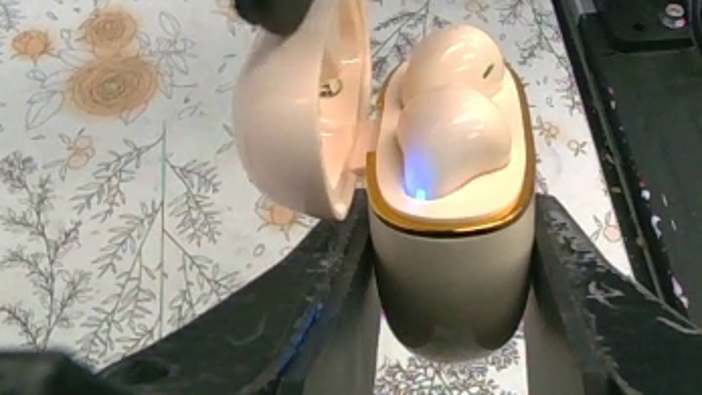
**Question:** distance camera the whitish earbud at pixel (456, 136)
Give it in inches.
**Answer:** 4.4

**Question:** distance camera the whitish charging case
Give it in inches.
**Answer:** 4.1

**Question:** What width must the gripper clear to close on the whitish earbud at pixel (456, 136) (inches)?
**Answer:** 0.6

